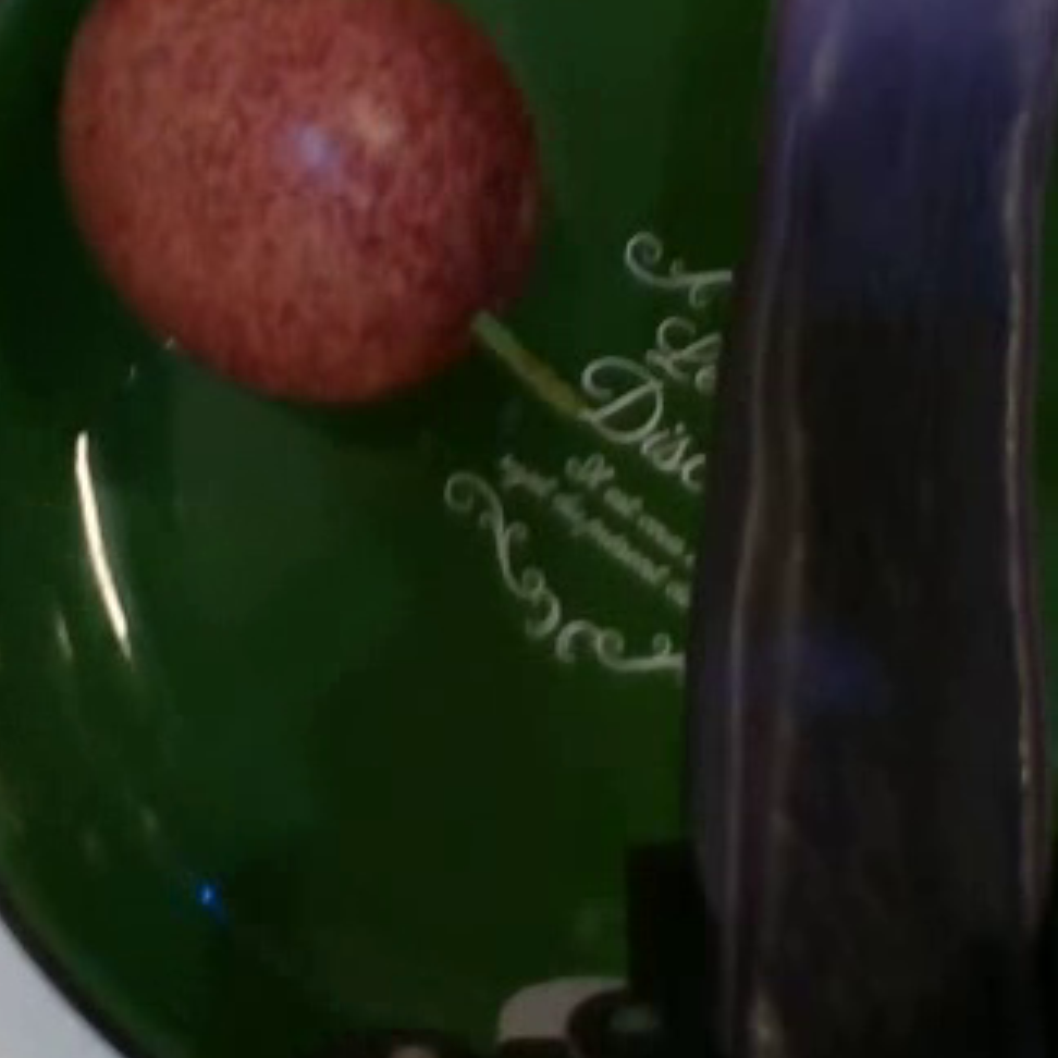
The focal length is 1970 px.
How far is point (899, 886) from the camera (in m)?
0.158
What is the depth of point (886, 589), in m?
0.163
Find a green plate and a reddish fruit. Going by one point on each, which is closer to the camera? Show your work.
Green plate: at (109, 775), depth ≈ 30.1 cm
Reddish fruit: at (305, 164), depth ≈ 25.1 cm
Compare the depths: 25.1 < 30.1
Answer: reddish fruit
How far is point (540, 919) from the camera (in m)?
0.297
